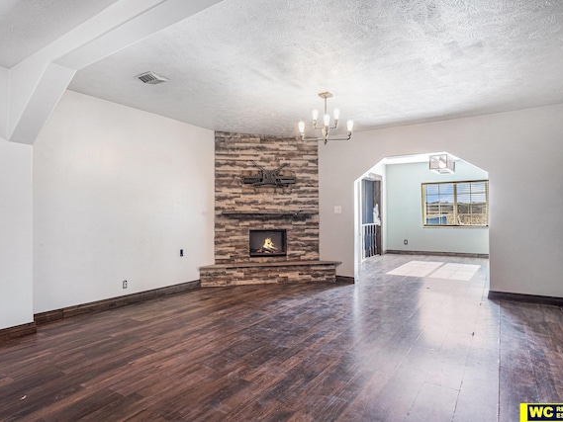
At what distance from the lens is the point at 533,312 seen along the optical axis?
422 centimetres

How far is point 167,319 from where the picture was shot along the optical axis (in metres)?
3.88

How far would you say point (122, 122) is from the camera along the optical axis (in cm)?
460

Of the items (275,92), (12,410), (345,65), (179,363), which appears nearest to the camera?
(12,410)

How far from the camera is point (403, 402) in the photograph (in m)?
2.16

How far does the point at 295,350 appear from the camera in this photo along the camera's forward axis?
3.00 meters

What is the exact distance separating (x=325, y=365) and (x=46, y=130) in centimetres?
398

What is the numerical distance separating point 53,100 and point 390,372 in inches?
156

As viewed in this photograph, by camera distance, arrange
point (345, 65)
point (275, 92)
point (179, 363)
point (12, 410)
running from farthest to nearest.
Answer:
1. point (275, 92)
2. point (345, 65)
3. point (179, 363)
4. point (12, 410)

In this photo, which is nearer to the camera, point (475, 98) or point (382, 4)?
point (382, 4)

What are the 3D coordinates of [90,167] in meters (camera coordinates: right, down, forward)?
(-2.48, -0.57, 4.23)

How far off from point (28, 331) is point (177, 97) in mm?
3182

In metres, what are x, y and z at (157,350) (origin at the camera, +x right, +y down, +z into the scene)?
(-1.13, 1.27, 2.98)

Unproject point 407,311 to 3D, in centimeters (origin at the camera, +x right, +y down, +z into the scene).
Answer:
(159, 128, 420)

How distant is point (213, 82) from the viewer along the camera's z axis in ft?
12.3

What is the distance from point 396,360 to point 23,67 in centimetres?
448

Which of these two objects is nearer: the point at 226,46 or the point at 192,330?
the point at 226,46

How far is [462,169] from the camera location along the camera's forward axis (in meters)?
9.52

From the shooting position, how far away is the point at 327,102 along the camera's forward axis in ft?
14.6

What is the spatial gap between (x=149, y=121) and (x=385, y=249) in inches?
313

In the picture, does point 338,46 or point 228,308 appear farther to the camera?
point 228,308

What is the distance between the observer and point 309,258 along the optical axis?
644 centimetres

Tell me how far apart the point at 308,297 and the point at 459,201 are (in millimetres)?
6939
